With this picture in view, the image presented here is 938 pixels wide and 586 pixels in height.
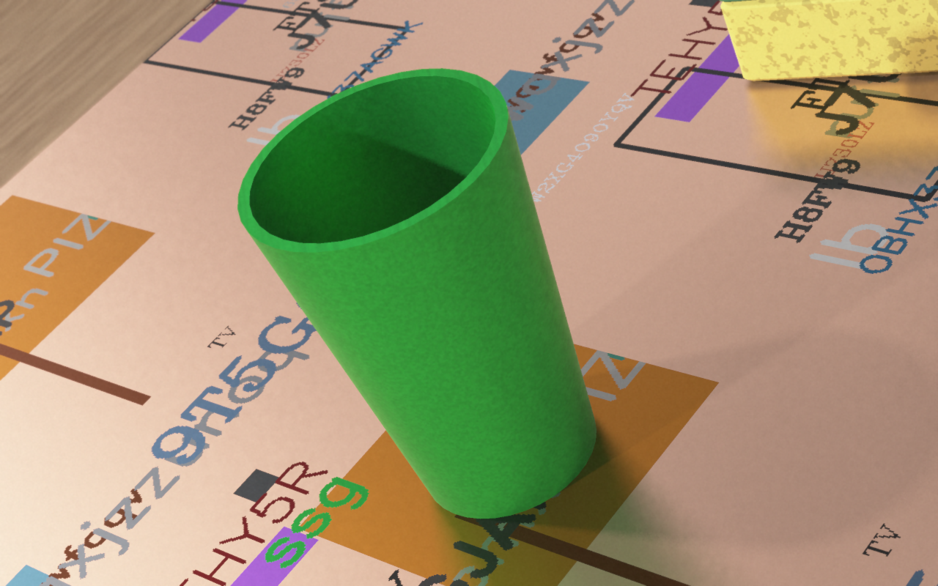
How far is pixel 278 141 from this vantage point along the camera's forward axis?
0.480m

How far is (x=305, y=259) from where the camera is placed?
1.450ft

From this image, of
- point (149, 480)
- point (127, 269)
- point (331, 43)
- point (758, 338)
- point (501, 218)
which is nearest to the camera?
point (501, 218)

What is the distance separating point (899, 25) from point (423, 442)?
7.61 inches

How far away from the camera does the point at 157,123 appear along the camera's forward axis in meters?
0.715

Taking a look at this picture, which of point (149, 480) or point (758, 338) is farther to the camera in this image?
point (149, 480)

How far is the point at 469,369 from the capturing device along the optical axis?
1.523 feet

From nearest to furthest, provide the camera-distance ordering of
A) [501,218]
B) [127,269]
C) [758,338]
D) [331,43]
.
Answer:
1. [501,218]
2. [758,338]
3. [127,269]
4. [331,43]

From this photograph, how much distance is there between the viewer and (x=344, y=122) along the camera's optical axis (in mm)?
488

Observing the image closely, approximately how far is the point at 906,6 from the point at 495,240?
0.582 feet

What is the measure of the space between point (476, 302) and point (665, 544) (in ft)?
0.247

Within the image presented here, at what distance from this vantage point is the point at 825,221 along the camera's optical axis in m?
0.544

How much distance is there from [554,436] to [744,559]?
0.057 m

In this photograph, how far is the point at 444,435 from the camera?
47.9cm

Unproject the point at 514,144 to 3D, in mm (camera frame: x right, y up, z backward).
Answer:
(10, 34, -456)

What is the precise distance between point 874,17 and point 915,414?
5.60 inches

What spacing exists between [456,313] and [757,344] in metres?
0.100

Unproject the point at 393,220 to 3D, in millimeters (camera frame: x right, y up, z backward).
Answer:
(-19, 18, -502)

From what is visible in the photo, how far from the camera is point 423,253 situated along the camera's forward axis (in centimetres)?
43.9

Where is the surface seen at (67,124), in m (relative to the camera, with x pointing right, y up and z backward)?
(-0.519, 0.218, -2.599)

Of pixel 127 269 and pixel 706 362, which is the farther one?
pixel 127 269

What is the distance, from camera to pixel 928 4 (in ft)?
1.838
